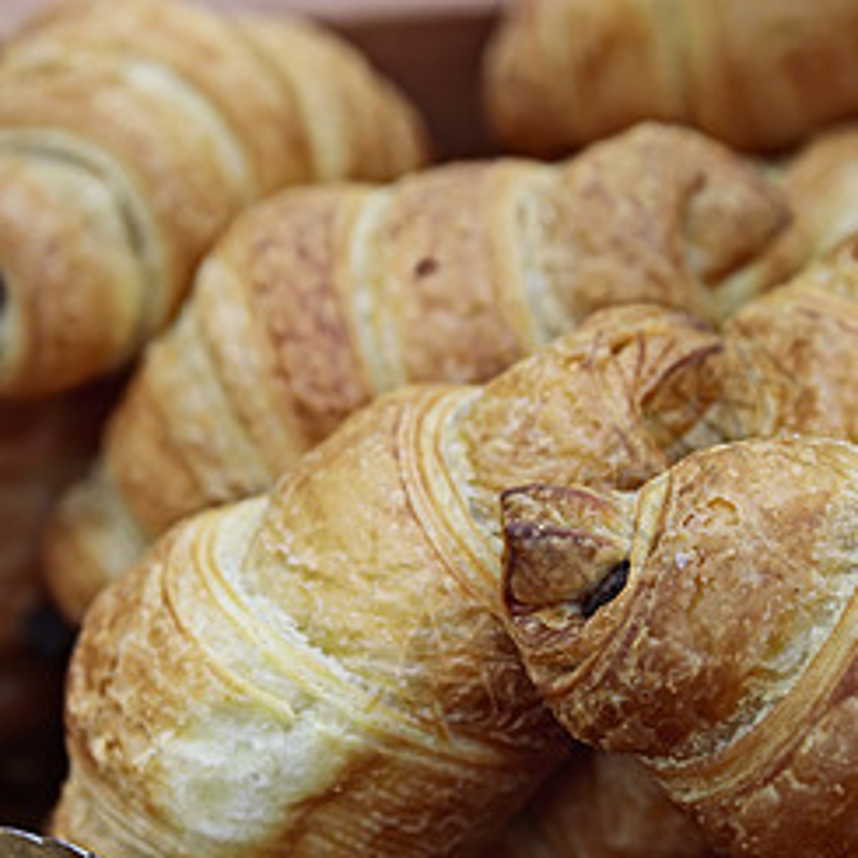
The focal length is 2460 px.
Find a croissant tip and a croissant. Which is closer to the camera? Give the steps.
Croissant tip: pixel (562, 551), depth ~ 30.4 cm
Croissant: pixel (397, 316), depth ~ 38.2 cm
Compare the depths: 30.4 < 38.2
Closer: croissant tip
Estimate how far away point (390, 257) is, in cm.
38.7
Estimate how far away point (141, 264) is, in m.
0.416
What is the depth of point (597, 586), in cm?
30.7
